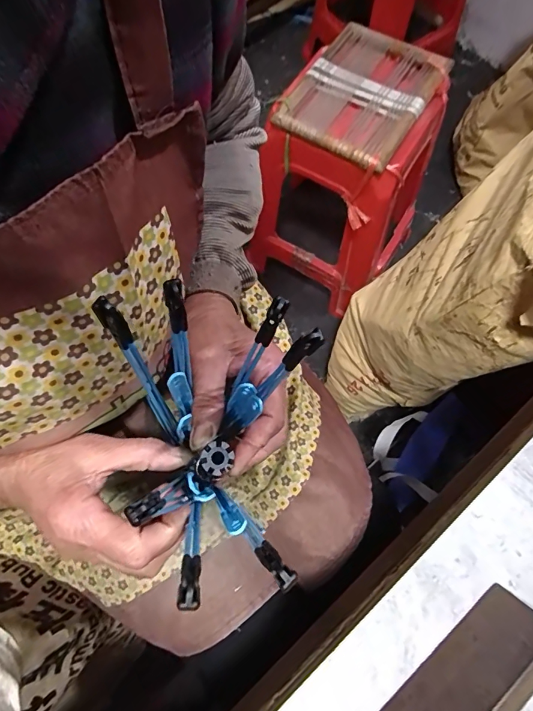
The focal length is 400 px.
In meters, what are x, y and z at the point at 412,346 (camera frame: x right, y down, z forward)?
(0.213, -0.014, 0.589)

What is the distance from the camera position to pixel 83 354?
22.0 centimetres

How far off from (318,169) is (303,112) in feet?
0.343

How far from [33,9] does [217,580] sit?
1.329 feet

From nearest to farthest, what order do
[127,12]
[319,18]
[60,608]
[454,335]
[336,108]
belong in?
[127,12] → [454,335] → [60,608] → [336,108] → [319,18]

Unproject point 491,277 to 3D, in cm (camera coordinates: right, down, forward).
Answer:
(22.9, -8.0, 41.1)

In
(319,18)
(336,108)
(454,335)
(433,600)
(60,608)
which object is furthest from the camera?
(319,18)

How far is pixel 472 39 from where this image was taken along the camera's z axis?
61.86 inches

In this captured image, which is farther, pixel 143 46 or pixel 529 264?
pixel 529 264

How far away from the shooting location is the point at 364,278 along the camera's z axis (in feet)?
3.450

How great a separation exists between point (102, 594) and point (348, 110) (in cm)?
86.0

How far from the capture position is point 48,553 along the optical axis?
0.384 meters

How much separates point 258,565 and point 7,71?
1.340ft

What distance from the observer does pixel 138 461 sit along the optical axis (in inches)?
10.57

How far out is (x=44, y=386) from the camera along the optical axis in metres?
0.213

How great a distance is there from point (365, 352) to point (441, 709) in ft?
2.047

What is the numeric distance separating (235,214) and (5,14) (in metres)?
0.242

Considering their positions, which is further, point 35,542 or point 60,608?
point 60,608

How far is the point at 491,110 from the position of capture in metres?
1.127

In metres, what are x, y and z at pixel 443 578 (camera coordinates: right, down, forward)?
(0.111, 0.139, 0.252)

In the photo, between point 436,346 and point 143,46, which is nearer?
point 143,46

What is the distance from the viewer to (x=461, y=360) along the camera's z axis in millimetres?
517

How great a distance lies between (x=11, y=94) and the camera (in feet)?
0.431
